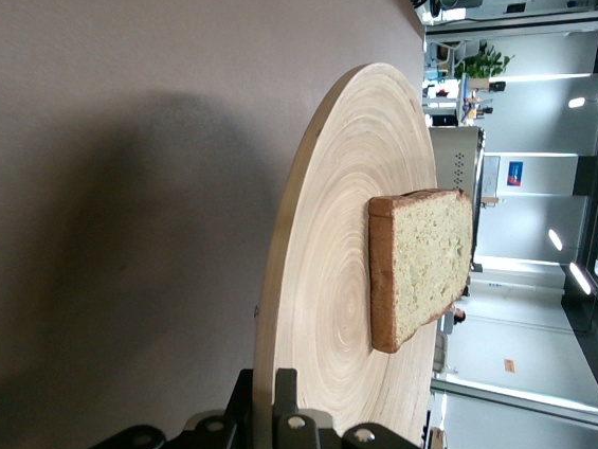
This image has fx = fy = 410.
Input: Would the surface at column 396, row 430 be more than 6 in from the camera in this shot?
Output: yes
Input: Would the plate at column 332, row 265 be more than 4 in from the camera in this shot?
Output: yes
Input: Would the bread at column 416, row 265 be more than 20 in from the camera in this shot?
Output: no
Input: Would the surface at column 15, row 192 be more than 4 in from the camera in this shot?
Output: yes
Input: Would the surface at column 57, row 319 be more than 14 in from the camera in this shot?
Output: no
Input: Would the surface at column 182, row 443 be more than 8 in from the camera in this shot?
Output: no
